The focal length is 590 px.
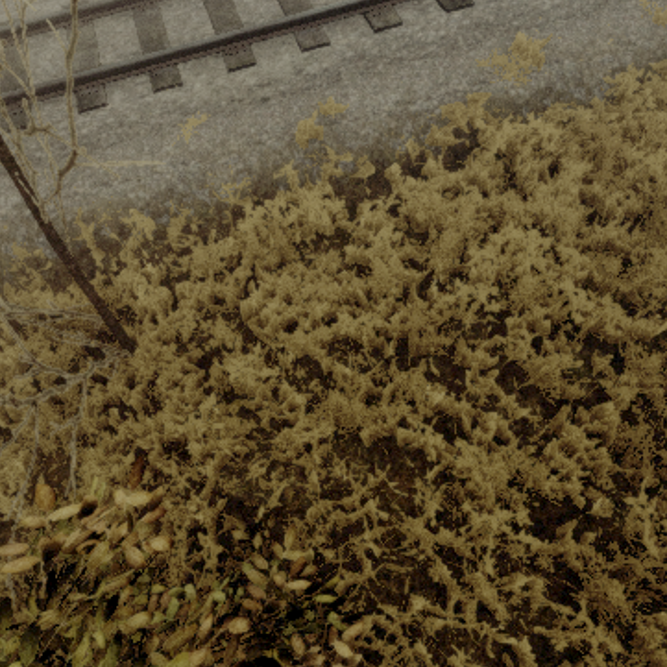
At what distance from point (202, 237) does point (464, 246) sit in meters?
3.19

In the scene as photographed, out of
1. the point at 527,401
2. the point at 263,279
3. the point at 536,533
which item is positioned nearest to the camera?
the point at 536,533

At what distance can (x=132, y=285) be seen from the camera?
6.82 meters

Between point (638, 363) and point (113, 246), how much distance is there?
5.94 meters

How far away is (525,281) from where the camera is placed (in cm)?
630

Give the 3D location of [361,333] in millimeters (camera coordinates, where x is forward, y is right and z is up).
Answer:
(6412, 267, 14)

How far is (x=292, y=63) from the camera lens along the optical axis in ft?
25.6

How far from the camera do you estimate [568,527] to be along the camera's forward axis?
5465mm

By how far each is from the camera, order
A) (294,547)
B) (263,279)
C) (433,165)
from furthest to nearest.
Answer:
(433,165)
(263,279)
(294,547)

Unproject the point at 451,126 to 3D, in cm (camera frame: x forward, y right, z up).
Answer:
(735, 141, 256)

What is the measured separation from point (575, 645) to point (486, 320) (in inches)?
119

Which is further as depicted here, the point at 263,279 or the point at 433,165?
the point at 433,165

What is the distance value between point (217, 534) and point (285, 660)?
1853 millimetres

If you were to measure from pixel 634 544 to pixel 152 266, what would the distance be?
5.60 m

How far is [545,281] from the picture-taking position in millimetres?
6633

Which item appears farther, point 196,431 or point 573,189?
point 573,189

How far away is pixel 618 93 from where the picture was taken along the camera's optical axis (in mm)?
7820

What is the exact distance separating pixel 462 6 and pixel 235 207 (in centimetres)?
426

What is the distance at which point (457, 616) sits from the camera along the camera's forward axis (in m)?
5.12

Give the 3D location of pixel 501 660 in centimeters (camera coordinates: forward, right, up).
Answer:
(520, 137, -272)

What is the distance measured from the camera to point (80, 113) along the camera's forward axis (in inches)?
295

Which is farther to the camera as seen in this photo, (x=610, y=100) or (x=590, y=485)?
(x=610, y=100)

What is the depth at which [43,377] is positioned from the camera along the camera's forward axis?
618cm
